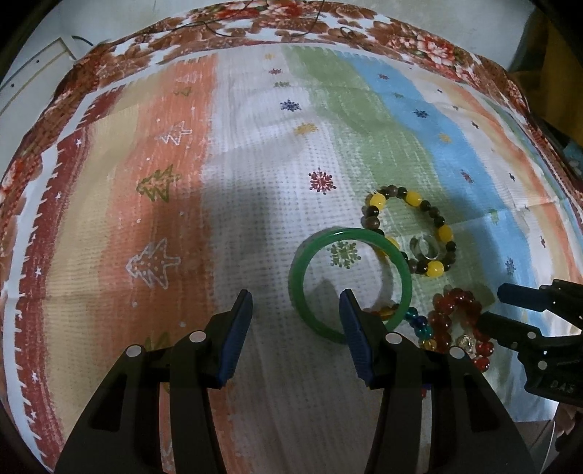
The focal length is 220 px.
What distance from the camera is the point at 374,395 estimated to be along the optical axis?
0.106 meters

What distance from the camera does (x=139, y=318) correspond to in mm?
111

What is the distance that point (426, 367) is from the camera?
0.207 feet

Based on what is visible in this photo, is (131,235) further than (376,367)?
Yes

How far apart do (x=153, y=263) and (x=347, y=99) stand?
0.892ft

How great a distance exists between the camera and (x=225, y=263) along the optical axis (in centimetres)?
13.5

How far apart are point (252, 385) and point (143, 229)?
12.9cm

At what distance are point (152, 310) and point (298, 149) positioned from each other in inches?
6.59

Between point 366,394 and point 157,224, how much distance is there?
18.1 cm

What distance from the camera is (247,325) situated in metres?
0.107

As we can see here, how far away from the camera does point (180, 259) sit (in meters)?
0.133

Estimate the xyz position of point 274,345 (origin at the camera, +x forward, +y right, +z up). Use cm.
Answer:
(11.7, -1.2, -5.9)

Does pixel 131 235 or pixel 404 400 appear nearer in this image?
pixel 404 400

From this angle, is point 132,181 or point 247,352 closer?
point 247,352

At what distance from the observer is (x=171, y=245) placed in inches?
5.35

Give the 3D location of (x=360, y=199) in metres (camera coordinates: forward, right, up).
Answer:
(0.167, 0.051, 0.032)

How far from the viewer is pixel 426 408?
100mm

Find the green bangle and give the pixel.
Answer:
(301, 263)
